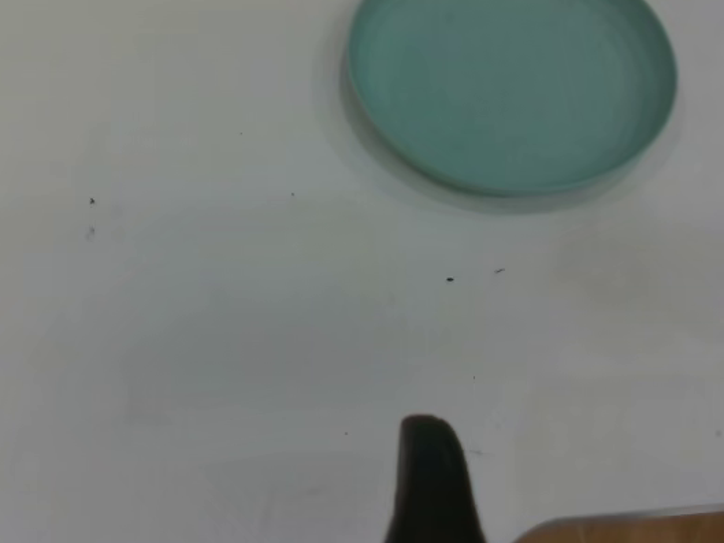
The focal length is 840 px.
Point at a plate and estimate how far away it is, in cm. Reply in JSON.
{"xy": [512, 69], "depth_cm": 52.6}
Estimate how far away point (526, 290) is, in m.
0.464
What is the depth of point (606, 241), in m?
0.477
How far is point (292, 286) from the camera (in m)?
0.464
